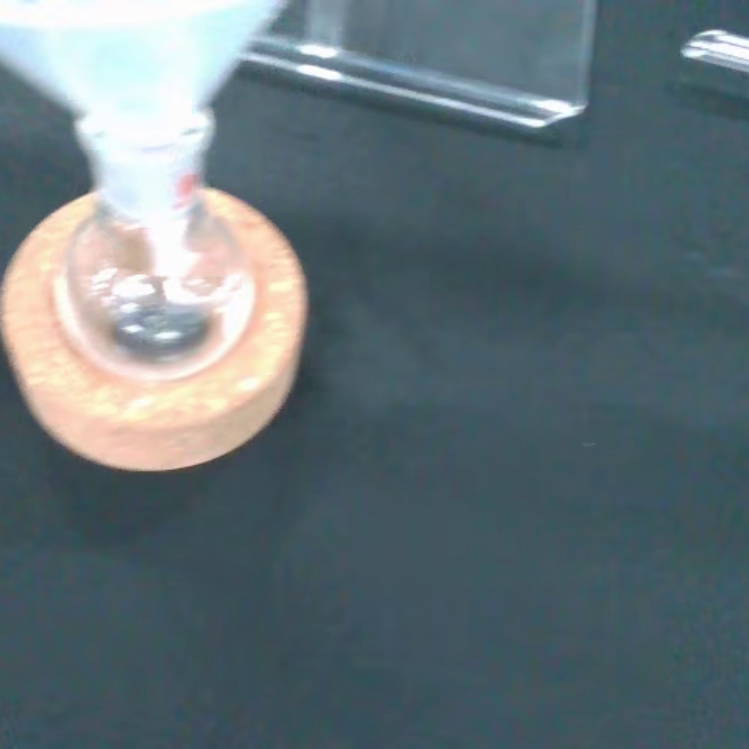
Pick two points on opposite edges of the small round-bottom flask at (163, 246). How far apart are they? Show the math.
True span ~ 4.4 cm
Endpoints: (68, 249), (239, 245)
Span in the image = sqrt((239 - 68)**2 + (249 - 245)**2) = 171 px
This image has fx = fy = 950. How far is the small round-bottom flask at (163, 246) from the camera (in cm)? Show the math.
Depth = focal length * true span / span in the image = 950 * 4.4 / 171 = 24.4 cm
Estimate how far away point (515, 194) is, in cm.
32.9
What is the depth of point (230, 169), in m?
0.32
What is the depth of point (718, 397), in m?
0.30
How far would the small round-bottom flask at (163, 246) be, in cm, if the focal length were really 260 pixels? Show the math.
Depth = focal length * true span / span in the image = 260 * 4.4 / 171 = 6.7 cm
